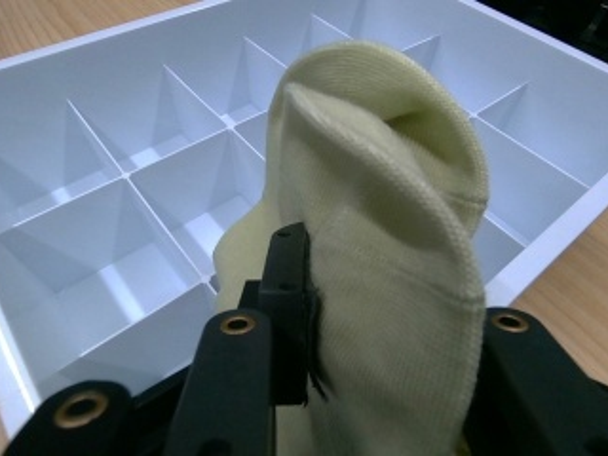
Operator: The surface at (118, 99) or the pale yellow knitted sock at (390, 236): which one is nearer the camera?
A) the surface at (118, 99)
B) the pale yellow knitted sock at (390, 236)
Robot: B
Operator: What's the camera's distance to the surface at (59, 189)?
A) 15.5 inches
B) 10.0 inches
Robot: B
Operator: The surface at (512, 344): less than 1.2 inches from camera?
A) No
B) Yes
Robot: A
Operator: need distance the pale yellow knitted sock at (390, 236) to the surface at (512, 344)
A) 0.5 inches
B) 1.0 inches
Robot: B
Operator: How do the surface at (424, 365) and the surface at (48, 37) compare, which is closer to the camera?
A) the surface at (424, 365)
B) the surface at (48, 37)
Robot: A
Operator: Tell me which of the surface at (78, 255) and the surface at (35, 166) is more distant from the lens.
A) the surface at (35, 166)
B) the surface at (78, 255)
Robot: A
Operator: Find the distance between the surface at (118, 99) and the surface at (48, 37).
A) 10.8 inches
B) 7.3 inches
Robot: B
